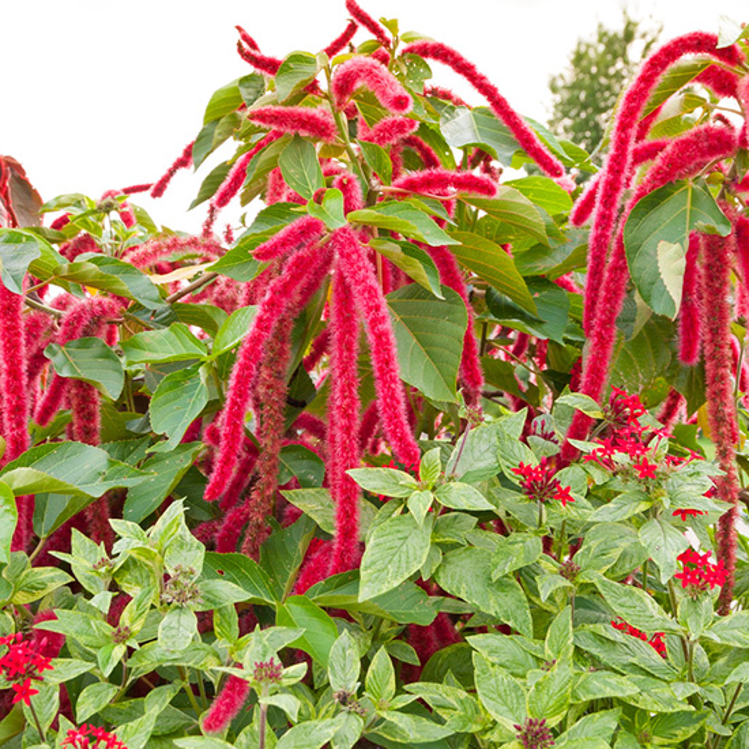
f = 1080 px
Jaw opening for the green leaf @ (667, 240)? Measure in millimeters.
96 millimeters
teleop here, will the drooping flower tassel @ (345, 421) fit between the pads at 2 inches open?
yes
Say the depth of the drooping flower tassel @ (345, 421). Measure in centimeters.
94.2 centimeters
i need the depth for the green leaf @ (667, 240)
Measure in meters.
1.018 meters
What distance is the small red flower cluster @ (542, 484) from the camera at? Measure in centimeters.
94.0 centimeters
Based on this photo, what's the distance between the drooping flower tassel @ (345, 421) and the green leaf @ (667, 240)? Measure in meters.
0.353 meters
